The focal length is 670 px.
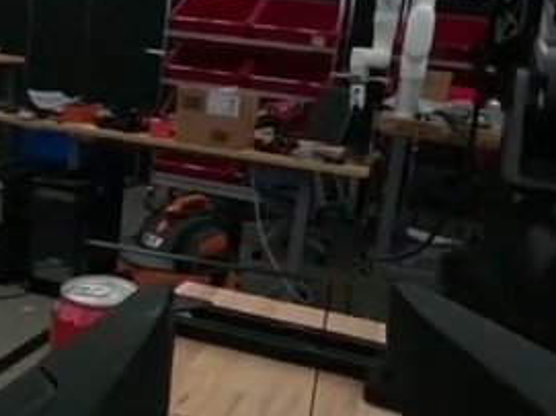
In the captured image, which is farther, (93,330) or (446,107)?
(446,107)

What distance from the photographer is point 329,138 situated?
2901 millimetres

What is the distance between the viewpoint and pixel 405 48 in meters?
2.46

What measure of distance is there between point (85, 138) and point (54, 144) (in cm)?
37.6

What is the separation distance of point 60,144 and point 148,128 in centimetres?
53.5

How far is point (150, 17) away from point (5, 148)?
5.448 feet

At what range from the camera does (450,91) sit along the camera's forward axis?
2.94 meters

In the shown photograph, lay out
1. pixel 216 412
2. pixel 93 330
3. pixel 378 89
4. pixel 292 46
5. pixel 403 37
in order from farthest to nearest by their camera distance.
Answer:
1. pixel 292 46
2. pixel 378 89
3. pixel 403 37
4. pixel 216 412
5. pixel 93 330

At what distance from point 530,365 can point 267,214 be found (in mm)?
3065

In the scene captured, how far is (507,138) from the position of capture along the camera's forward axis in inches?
12.84

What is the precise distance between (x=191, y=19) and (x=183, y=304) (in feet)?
11.01

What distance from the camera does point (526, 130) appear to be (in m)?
0.32

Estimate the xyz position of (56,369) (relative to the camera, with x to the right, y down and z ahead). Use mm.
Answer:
(-25, 18, 73)

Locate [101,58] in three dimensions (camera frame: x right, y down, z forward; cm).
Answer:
(-122.9, -104.0, 452.4)

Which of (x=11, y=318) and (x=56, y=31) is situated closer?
(x=11, y=318)

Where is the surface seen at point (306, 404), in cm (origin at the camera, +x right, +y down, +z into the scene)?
(2.8, 20.0, 68.1)

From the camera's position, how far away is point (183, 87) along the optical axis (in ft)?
9.35

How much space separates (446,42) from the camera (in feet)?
12.31

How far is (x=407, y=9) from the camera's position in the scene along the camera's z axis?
2.44m

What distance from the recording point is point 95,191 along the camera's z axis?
304.2cm

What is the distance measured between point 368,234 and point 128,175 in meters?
1.20

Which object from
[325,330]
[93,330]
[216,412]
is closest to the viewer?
[93,330]
